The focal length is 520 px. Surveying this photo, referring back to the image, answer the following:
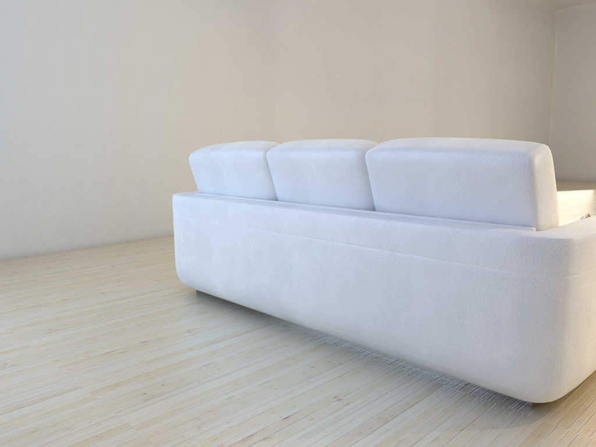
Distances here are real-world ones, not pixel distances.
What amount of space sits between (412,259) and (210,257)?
3.99ft

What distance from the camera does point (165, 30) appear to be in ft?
15.2

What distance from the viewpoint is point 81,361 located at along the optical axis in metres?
2.04

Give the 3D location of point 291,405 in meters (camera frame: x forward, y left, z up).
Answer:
(1.68, 0.02, -0.59)

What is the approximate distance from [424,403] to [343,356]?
448 millimetres

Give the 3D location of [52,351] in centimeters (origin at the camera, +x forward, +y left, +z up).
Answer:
(214, 102, -53)

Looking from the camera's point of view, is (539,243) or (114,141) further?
(114,141)

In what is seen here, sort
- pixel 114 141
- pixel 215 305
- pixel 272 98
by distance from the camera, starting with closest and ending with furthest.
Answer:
pixel 215 305 < pixel 114 141 < pixel 272 98

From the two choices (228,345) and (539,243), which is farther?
(228,345)

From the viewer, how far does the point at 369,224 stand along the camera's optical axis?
1.89 metres

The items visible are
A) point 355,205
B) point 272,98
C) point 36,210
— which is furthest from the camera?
point 272,98

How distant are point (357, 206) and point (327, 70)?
14.6ft

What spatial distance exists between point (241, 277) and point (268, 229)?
1.07ft

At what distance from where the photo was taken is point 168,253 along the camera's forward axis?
407 cm

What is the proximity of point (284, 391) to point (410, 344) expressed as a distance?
472mm

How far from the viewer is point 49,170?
407cm

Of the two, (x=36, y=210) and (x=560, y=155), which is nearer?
(x=36, y=210)

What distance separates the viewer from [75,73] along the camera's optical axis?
13.6 feet

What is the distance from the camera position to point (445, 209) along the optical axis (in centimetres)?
180

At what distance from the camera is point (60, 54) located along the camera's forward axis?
4044 mm

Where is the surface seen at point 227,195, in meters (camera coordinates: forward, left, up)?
(2.71, 0.37, 0.15)

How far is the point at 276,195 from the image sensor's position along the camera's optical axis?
2467 mm

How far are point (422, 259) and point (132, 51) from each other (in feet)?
12.0
